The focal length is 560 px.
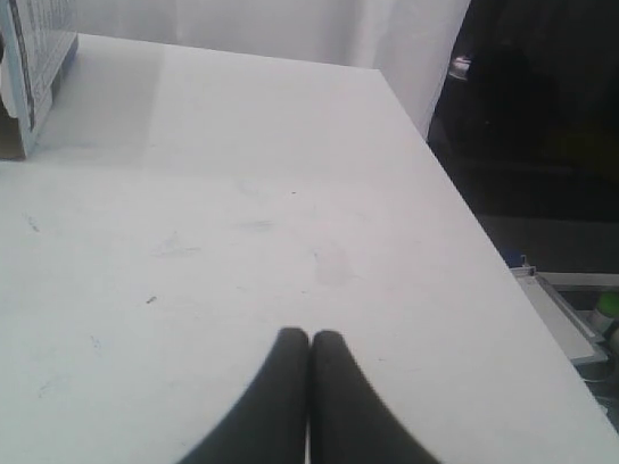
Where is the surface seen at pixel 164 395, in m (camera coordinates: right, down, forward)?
(-0.074, 0.084, 0.290)

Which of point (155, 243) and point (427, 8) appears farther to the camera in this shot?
point (427, 8)

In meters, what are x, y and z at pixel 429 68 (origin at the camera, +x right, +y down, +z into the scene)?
(0.194, -0.264, 0.905)

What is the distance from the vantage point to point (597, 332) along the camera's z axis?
142.6 cm

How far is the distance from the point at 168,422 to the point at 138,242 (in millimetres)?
144

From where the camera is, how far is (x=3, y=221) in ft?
1.242

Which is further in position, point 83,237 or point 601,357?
point 601,357

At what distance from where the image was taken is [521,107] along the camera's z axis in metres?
2.077

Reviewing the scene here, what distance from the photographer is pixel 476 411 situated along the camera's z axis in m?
0.316

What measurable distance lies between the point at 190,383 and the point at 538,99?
6.716 feet

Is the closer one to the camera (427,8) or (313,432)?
(313,432)

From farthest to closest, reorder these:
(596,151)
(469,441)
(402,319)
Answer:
(596,151), (402,319), (469,441)

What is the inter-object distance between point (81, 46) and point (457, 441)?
58.7cm

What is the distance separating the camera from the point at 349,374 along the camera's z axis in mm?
97

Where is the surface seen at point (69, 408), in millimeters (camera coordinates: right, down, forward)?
(-116, 86, 276)

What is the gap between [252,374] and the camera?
12.21 inches

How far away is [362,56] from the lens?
0.858 metres

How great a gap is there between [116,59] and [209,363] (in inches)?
17.73

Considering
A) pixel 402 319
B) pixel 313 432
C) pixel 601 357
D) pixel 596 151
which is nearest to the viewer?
pixel 313 432

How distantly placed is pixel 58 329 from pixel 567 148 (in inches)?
86.77

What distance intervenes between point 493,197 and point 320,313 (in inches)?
70.67

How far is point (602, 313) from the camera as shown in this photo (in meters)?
1.484

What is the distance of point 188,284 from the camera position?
35.8 cm
